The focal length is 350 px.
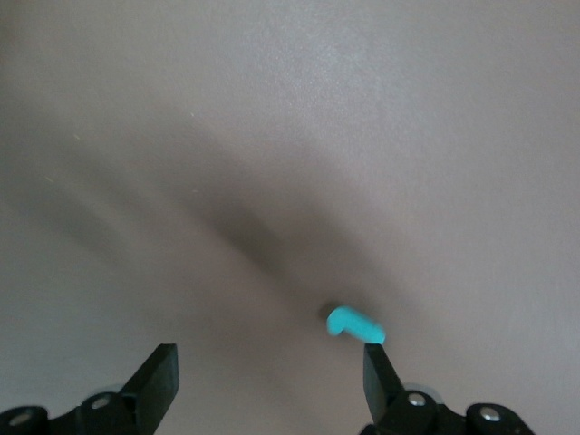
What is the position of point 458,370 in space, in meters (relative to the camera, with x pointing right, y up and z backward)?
(0.102, -0.091, -0.214)

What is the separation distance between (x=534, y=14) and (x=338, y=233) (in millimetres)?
143

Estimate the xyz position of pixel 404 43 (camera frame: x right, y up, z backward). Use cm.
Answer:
(5.5, 8.8, -17.3)

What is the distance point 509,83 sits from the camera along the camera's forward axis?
176mm

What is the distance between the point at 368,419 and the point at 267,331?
89 millimetres

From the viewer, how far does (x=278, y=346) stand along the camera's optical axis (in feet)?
0.696

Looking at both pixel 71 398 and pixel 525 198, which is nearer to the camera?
pixel 525 198

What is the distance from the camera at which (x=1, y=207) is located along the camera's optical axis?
0.195m

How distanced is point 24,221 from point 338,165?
0.586 feet

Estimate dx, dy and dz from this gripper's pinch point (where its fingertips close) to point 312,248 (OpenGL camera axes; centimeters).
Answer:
(2.1, 4.7, -3.3)

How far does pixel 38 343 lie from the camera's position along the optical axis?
0.214 meters

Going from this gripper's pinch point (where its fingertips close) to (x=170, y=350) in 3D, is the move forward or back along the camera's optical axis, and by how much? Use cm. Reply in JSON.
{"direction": "back", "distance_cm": 1.9}

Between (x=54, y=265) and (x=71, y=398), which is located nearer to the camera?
(x=54, y=265)

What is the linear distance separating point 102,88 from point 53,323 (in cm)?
14.2

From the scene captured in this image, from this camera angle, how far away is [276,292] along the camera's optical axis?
20.4 centimetres

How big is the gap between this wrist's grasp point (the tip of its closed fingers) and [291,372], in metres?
0.061

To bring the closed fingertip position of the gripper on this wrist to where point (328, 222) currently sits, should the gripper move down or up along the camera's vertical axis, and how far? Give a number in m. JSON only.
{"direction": "up", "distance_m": 0.062}

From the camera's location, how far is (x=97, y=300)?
0.679 ft

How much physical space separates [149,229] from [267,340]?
9.5 cm

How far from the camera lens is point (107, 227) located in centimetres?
19.7

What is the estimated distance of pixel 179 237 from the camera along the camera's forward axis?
0.197 meters

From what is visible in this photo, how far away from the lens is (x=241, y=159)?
187 mm

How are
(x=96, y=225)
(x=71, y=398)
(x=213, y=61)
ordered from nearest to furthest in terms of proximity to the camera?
(x=213, y=61), (x=96, y=225), (x=71, y=398)

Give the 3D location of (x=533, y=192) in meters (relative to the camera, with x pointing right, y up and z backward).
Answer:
(0.130, 0.016, -0.189)

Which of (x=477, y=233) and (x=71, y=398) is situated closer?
(x=477, y=233)

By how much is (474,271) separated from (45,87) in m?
0.252

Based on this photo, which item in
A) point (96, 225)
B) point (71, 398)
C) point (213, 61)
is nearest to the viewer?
point (213, 61)
